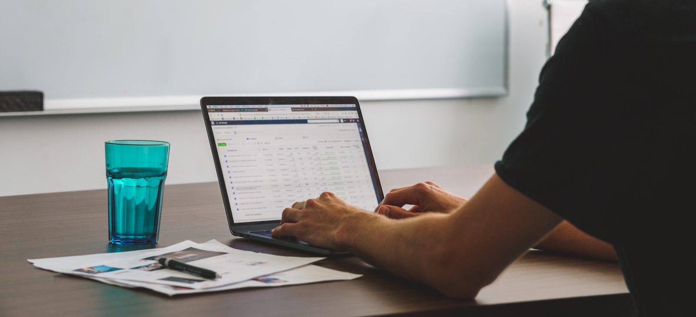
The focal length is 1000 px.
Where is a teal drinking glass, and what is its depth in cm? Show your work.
Location: (135, 189)
Endpoints: (132, 243), (138, 140)
Size in the image = √((138 − 132)² + (243 − 140)²) = 103 px
Real size ≈ 15.3 cm
Distance = focal length × real size ÷ size in the image = 1000 × 15.3 ÷ 103 = 148.5 cm
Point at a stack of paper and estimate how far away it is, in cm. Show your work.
Location: (195, 256)
Endpoints: (31, 262), (360, 276)
Size in the image = √((360 − 31)² + (276 − 262)²) = 329 px
Real size ≈ 43.6 cm
Distance = focal length × real size ÷ size in the image = 1000 × 43.6 ÷ 329 = 132.5 cm
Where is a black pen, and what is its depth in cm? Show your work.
Location: (187, 268)
Endpoints: (157, 260), (221, 277)
Size in the image = √((221 − 157)² + (277 − 260)²) = 66 px
Real size ≈ 8.5 cm
Distance = focal length × real size ÷ size in the image = 1000 × 8.5 ÷ 66 = 128.8 cm
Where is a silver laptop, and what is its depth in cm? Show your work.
Location: (288, 158)
Endpoints: (213, 156), (373, 160)
Size in the image = √((373 − 213)² + (160 − 156)²) = 160 px
Real size ≈ 26.1 cm
Distance = focal length × real size ÷ size in the image = 1000 × 26.1 ÷ 160 = 163.1 cm
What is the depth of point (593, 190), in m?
1.144
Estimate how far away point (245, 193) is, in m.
1.579
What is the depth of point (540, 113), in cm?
117.2
